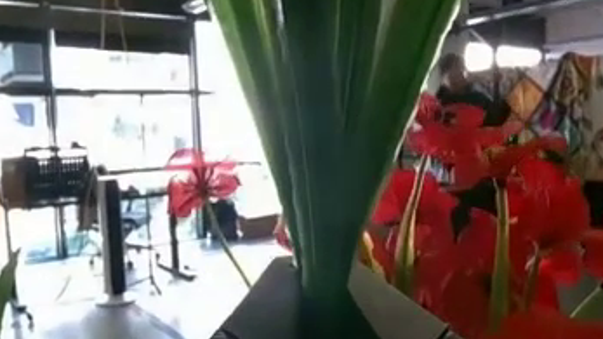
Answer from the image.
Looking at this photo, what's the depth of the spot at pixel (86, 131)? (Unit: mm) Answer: 4391 mm, roughly.
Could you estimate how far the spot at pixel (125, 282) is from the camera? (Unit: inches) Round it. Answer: Somewhere near 157 in.
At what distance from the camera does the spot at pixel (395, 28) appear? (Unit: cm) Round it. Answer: Somewhere near 9 cm.
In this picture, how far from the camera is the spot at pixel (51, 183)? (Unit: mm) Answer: Roughly 3875 mm.
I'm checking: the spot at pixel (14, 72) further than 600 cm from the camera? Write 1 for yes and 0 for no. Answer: 0
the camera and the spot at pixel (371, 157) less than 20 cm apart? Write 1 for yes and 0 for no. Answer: 1
